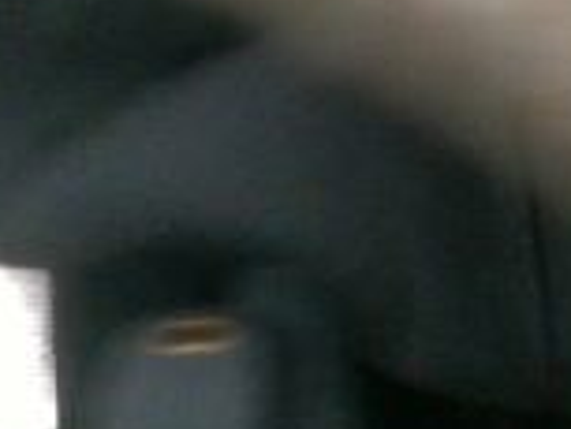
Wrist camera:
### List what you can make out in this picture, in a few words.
blurry dark grey shape, small oval with a tan rim, bright white patch, beige-grey area

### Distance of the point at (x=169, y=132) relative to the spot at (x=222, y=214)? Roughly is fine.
1 centimeter

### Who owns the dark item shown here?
The photo doesn't show who owns it, so I can't tell.

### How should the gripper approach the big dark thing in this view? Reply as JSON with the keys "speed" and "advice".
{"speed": "slow", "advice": "The view is too blurry to tell what it is, so back off for a clearer look before touching it."}

